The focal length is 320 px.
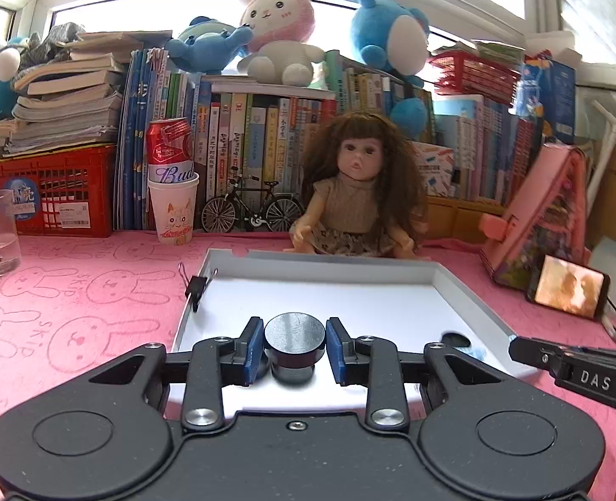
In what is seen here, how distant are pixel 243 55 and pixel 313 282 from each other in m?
0.471

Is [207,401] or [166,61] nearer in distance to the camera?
[207,401]

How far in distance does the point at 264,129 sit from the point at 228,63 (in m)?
0.146

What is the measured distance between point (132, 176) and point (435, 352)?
50.8 centimetres

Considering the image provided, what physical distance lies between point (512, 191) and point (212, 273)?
2.327ft

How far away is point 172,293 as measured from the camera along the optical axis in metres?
0.324

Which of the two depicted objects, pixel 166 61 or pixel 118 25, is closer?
pixel 166 61

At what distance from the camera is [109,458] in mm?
40

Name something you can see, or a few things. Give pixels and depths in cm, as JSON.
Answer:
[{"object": "long-haired doll", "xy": [354, 193], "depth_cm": 46.3}, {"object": "shallow white cardboard tray", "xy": [460, 287], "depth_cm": 35.9}]

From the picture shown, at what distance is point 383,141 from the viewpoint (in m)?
0.423

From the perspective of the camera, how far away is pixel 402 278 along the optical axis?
16.09 inches

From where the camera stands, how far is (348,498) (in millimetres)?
39

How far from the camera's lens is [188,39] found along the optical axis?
0.438 metres

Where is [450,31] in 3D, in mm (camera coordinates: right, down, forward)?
(373, -562, 613)

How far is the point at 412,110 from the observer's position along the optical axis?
519 mm

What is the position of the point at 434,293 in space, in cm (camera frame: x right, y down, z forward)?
(16.9, 5.7, 39.8)

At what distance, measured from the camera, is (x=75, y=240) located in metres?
0.411

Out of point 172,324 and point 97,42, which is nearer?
point 172,324
